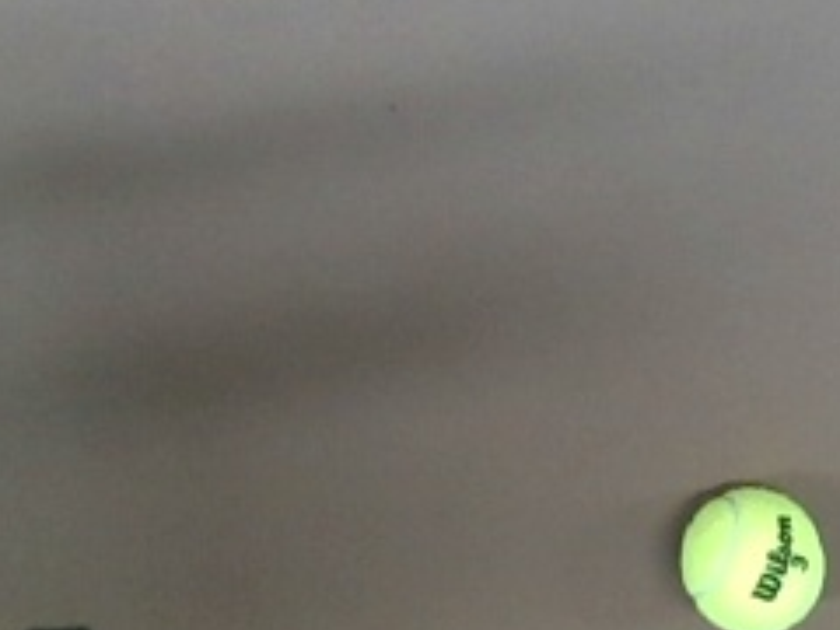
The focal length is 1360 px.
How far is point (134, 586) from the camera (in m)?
0.697
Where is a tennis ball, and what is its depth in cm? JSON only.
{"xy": [754, 561], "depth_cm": 62.2}
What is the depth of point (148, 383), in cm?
67.1
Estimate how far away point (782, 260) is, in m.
0.647
